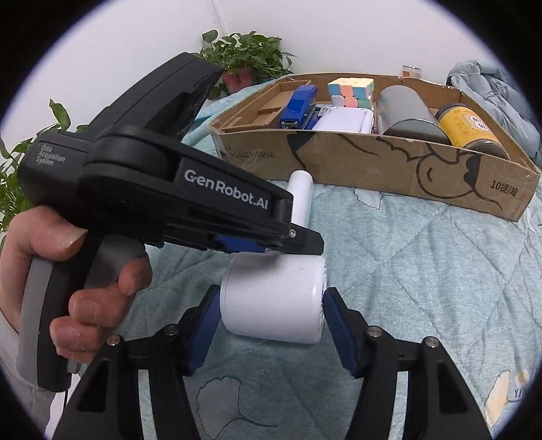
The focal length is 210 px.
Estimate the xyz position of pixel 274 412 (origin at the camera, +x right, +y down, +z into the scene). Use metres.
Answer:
(0.001, 0.116, 0.099)

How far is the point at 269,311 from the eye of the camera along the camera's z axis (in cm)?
10.9

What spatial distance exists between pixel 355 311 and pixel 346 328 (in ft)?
0.050

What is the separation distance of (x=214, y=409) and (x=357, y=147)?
0.823 ft

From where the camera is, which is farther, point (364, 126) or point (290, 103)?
point (290, 103)

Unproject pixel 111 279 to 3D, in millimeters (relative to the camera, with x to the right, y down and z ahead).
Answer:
(-76, 21, 75)

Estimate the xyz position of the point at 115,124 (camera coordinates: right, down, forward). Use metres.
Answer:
(-0.065, -0.046, 0.058)

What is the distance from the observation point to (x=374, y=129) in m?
0.205

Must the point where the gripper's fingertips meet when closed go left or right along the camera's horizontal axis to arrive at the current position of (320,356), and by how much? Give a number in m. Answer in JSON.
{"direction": "right", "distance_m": 0.031}

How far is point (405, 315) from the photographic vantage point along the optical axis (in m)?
0.120

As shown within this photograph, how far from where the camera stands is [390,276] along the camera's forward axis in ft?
0.471

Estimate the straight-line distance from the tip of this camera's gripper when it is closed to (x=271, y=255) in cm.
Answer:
2.4

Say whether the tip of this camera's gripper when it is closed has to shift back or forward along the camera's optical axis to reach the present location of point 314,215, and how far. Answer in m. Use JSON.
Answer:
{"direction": "forward", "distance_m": 0.075}

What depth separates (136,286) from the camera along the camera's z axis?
81 mm

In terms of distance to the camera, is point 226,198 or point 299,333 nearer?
point 226,198

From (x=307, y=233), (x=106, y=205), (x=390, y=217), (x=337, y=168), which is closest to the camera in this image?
(x=106, y=205)

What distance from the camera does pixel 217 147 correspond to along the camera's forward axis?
261 millimetres

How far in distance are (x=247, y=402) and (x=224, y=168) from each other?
0.141 metres

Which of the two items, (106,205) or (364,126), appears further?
(364,126)

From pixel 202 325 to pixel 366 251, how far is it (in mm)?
140

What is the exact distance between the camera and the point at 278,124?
25.2 centimetres

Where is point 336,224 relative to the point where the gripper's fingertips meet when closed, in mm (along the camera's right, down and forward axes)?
(59, -46, 61)

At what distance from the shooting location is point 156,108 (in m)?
0.070

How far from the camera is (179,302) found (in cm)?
17.2

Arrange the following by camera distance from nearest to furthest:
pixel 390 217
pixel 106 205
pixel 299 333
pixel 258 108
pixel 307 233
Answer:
1. pixel 106 205
2. pixel 299 333
3. pixel 307 233
4. pixel 390 217
5. pixel 258 108

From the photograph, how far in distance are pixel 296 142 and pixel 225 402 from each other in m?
0.239

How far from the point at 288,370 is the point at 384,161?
0.198 metres
